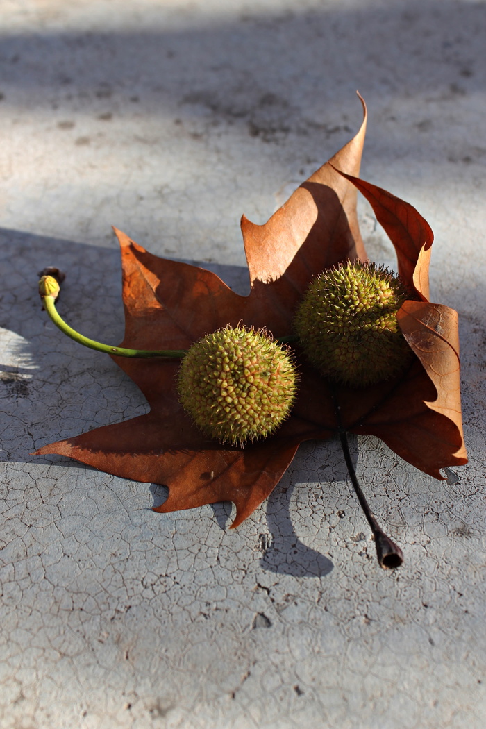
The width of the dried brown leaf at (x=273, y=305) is 11.3 centimetres.
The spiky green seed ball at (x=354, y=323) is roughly 3.1 centimetres across.
